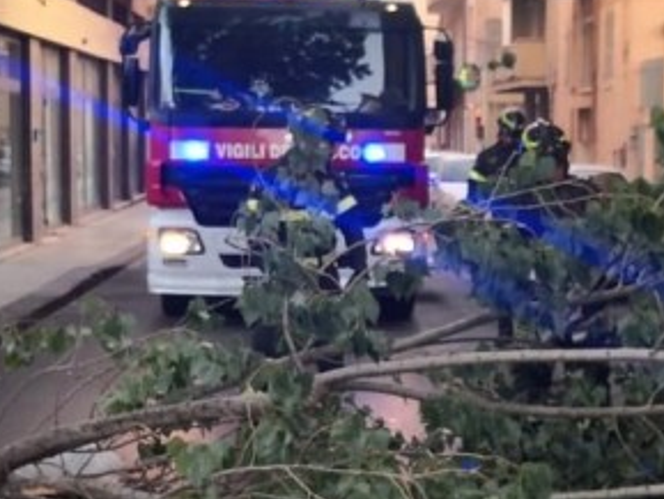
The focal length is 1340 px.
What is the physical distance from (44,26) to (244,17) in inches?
408

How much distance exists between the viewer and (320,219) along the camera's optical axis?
223 inches

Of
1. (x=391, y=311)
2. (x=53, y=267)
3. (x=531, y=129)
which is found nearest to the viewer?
(x=531, y=129)

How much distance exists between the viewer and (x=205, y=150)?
10.6 m

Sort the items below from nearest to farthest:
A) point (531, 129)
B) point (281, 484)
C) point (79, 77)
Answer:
point (281, 484) → point (531, 129) → point (79, 77)

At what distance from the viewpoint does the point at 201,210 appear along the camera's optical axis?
35.4 ft

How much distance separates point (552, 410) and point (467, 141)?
52448 millimetres

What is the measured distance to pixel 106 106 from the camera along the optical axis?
1090 inches

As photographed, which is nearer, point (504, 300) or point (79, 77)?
point (504, 300)

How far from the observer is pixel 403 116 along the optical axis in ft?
34.9

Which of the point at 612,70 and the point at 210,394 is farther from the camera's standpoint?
the point at 612,70

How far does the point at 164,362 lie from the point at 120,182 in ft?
82.0

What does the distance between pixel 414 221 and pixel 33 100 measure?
15124mm

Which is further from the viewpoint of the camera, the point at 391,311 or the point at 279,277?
the point at 391,311

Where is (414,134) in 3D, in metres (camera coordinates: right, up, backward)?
(0.66, 0.91, -10.66)

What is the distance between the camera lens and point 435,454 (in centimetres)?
524

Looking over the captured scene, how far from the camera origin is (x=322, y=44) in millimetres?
10657

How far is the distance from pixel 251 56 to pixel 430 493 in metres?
6.56

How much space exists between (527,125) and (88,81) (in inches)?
673

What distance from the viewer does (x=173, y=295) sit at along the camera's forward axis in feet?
39.0

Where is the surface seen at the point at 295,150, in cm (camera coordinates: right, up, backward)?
(-16, 43, -587)

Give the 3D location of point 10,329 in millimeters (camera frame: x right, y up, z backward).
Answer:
(-1331, -333, -5829)

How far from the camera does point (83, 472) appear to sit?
237 inches
